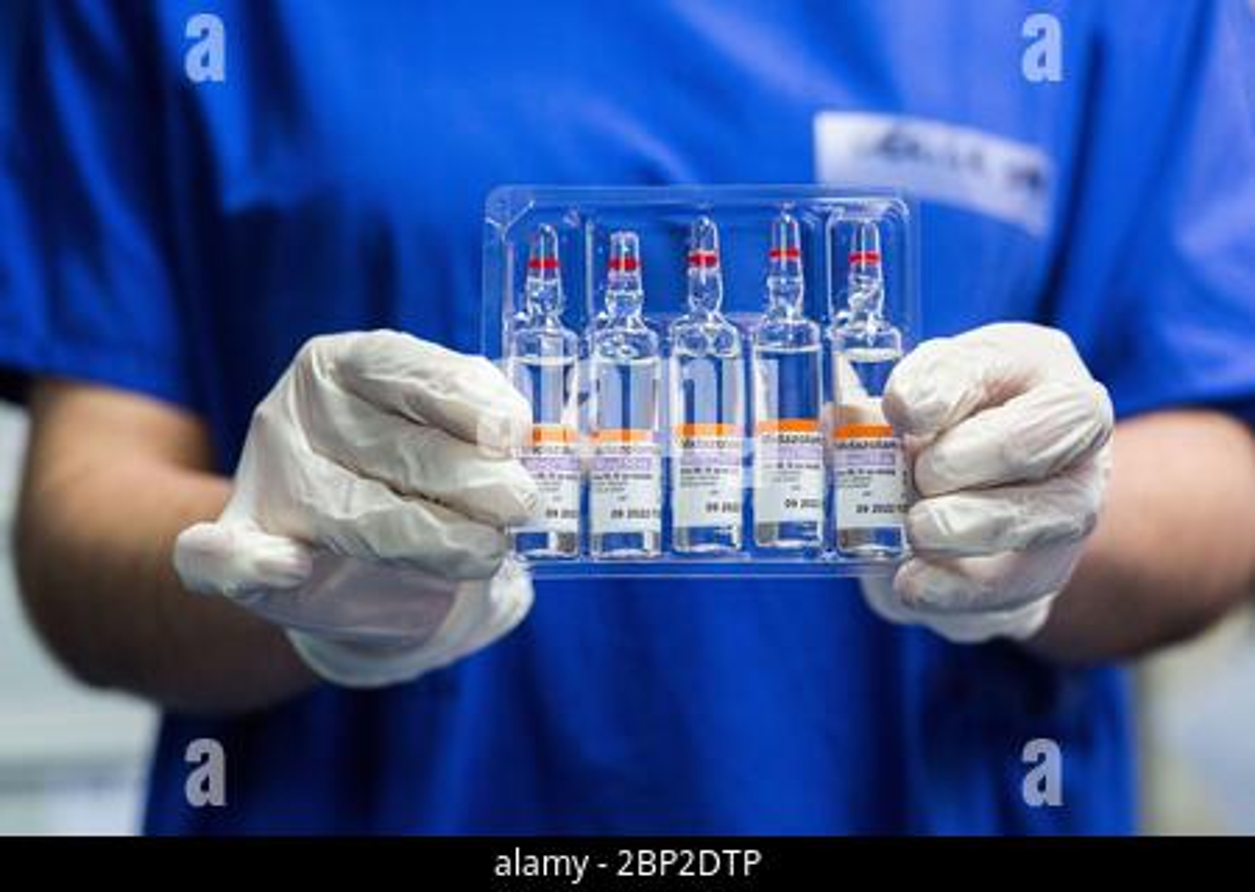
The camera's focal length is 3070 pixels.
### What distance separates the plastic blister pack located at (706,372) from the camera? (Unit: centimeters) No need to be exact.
Looks like 78cm.

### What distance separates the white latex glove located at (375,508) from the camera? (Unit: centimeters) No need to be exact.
Looks like 75cm.

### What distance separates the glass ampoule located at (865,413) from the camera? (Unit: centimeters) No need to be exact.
Looks like 75cm.

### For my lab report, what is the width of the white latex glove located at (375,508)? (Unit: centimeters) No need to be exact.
That'd be about 8cm.

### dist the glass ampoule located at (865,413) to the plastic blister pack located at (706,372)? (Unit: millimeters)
It comes to 47mm.

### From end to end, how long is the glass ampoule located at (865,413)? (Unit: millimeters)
Roughly 83mm at its longest.

